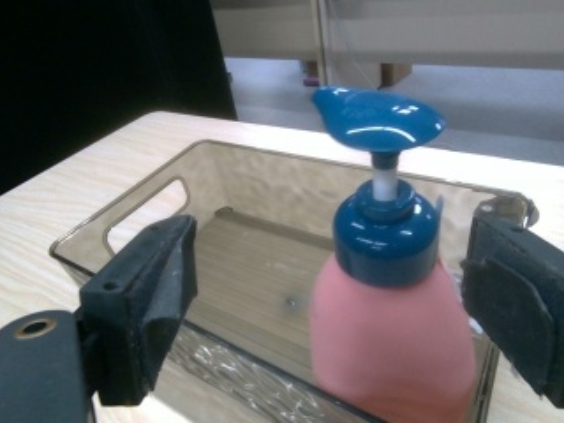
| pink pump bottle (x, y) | (393, 335) |
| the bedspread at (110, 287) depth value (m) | no bedspread visible |
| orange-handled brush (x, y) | not in this picture |
